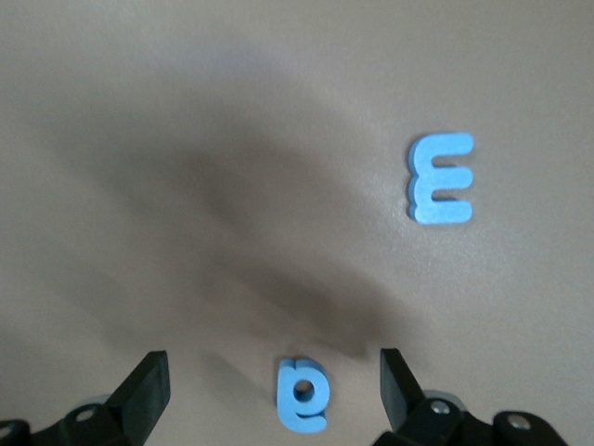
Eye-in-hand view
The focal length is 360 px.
camera depth of the surface at (x=378, y=281):
15.9 cm.
camera depth of the surface at (x=497, y=371):
16.3 cm.
the surface at (x=490, y=275) distance from lens:
15.7 cm.
the surface at (x=163, y=233) observed depth:
15.9 cm.
depth at the surface at (x=393, y=268):
15.8 cm.
est. distance the surface at (x=163, y=233) to the surface at (x=393, y=268):
10.3 cm.
measured depth of the surface at (x=481, y=300):
15.9 cm.
